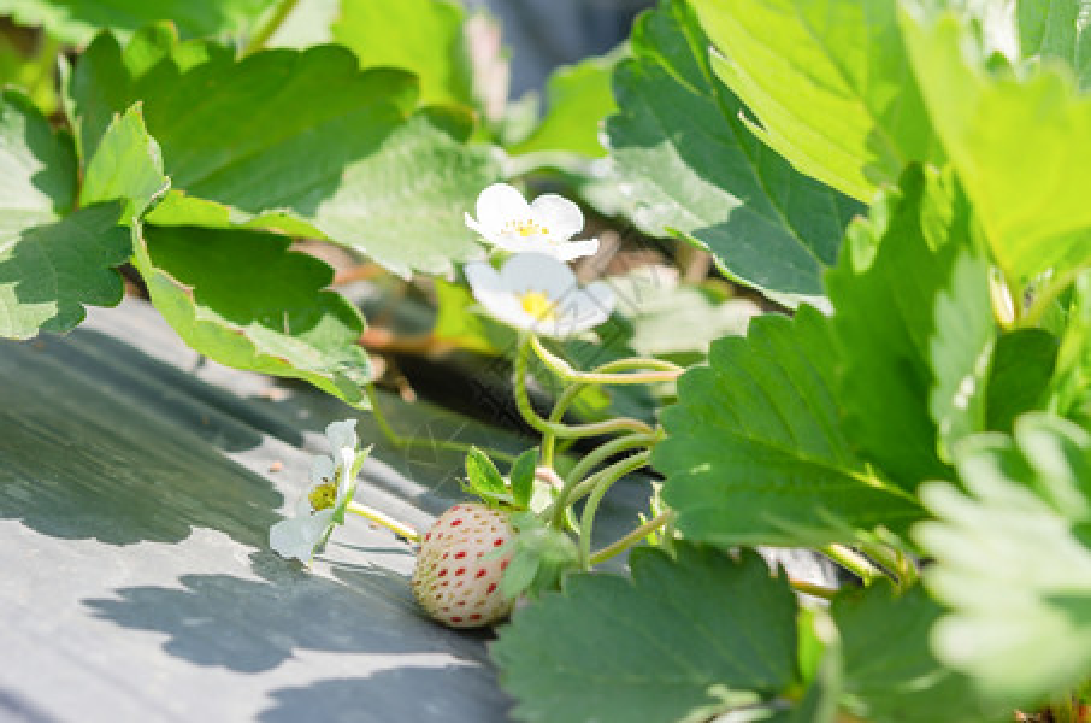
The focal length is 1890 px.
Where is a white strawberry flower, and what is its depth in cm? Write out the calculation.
Pixel: (540, 295)
Edge pixels: (466, 275), (610, 312)
Size in the image = √((610 − 466)² + (312 − 275)²) = 149 px
True size ≈ 2.4 cm
Depth = focal length × true size ÷ size in the image = 1890 × 2.4 ÷ 149 = 30.4 cm
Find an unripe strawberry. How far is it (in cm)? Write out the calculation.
Pixel: (463, 567)
Edge pixels: (453, 625), (475, 504)
Size in the image = √((475 − 453)² + (625 − 504)²) = 123 px
True size ≈ 2.0 cm
Depth = focal length × true size ÷ size in the image = 1890 × 2.0 ÷ 123 = 30.7 cm
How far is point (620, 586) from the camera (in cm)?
29.0
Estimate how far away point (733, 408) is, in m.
0.302
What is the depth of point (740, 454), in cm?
29.7
